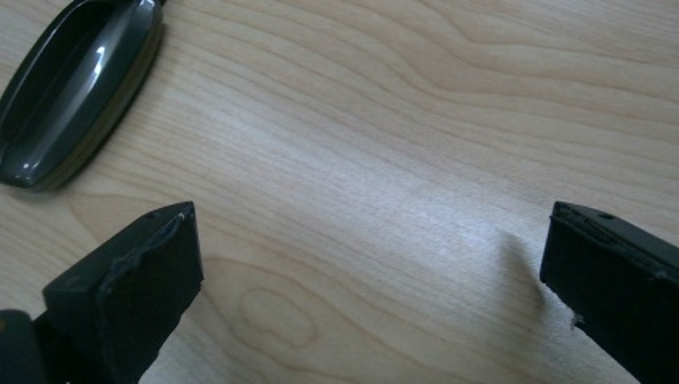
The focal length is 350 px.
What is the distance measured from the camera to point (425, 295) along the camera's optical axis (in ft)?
0.338

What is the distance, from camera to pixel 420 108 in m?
0.125

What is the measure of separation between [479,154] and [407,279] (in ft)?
0.159

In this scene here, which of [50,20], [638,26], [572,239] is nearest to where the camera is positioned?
[572,239]

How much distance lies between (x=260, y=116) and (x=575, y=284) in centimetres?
10.9

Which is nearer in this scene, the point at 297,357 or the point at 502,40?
the point at 297,357

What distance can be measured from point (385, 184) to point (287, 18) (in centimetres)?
8.5

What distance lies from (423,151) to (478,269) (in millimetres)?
42

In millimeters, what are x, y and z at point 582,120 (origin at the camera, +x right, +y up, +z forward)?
(82, 24, 117)

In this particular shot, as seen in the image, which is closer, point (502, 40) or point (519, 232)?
point (519, 232)

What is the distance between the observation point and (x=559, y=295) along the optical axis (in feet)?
0.267

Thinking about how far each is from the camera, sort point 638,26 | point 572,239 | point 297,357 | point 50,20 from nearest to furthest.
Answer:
1. point 572,239
2. point 297,357
3. point 638,26
4. point 50,20

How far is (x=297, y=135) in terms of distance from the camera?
0.125 metres

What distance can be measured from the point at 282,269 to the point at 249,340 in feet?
0.074

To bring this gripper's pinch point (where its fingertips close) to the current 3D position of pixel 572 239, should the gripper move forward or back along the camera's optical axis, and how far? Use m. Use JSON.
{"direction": "back", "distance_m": 0.038}

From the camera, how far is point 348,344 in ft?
0.329

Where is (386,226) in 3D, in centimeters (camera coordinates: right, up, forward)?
(1.5, -1.1, 11.1)

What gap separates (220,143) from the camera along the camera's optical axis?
127 mm

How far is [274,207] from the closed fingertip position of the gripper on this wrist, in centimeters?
3.1

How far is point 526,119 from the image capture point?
0.119 meters

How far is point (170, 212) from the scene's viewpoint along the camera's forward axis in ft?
0.256

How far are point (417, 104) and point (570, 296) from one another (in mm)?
77

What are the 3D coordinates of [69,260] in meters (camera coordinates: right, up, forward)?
(-0.091, -0.023, 0.117)

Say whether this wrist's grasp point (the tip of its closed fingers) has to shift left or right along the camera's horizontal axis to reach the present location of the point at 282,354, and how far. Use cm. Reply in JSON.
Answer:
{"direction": "left", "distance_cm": 2.5}

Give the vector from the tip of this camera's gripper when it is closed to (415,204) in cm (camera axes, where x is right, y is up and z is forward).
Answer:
(1.6, 0.3, 0.0)

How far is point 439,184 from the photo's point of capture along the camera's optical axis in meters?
0.114
